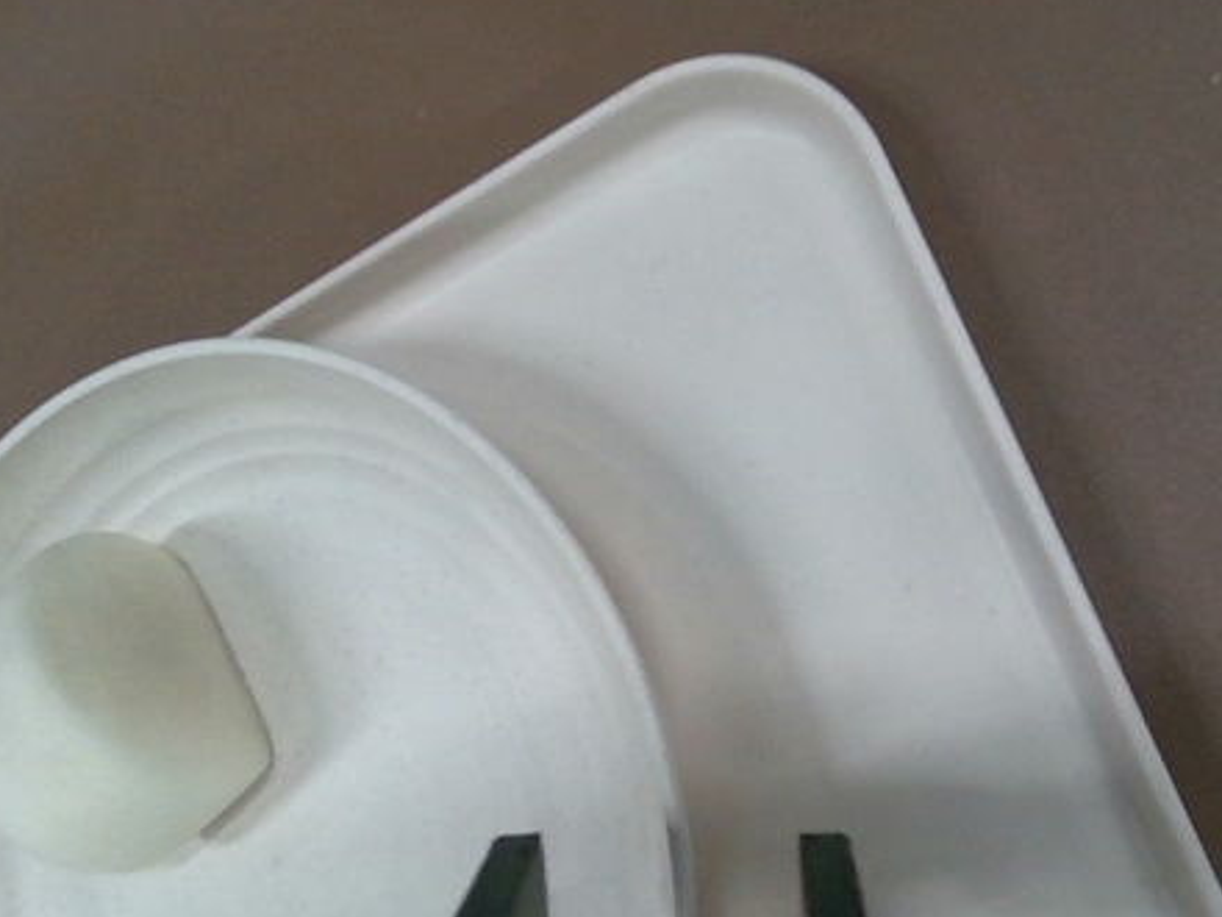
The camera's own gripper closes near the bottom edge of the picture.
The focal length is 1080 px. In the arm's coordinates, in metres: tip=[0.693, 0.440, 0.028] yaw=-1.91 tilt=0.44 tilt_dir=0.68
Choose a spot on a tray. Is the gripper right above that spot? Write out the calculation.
Tray: at (817, 443)
Spot straight below the gripper: (723, 860)
Offset right in the picture ≈ 0.020 m
Offset up in the picture ≈ 0.071 m
Picture right, in the arm's axes = (cos(yaw), sin(yaw)) = (cos(-1.91), sin(-1.91)) = (-0.333, -0.943)
Picture up, in the arm's axes = (-sin(yaw), cos(yaw)) = (0.943, -0.333)
Move = offset right * picture right + offset up * picture up = 0.020 * (-0.333, -0.943) + 0.071 * (0.943, -0.333) = (0.060, -0.043) m
New position = tip + move = (0.693, 0.440) + (0.060, -0.043) = (0.753, 0.397) m
Length of the move = sqrt(0.060^2 + (-0.043)^2) = 0.074 m
Lined up (within 0.02 m)? 0.074 >= 0.02, so no
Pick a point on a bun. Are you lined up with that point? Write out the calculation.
Bun: at (104, 698)
Spot straight below the gripper: (723, 860)
Offset right in the picture ≈ -0.106 m
Offset up in the picture ≈ 0.028 m
Picture right, in the arm's axes = (cos(yaw), sin(yaw)) = (cos(-1.91), sin(-1.91)) = (-0.333, -0.943)
Picture up, in the arm's axes = (-sin(yaw), cos(yaw)) = (0.943, -0.333)
Move = offset right * picture right + offset up * picture up = -0.106 * (-0.333, -0.943) + 0.028 * (0.943, -0.333) = (0.062, 0.091) m
New position = tip + move = (0.693, 0.440) + (0.062, 0.091) = (0.755, 0.531) m
Length of the move = sqrt(0.062^2 + 0.091^2) = 0.110 m
Lined up (within 0.02 m)? 0.110 >= 0.02, so no
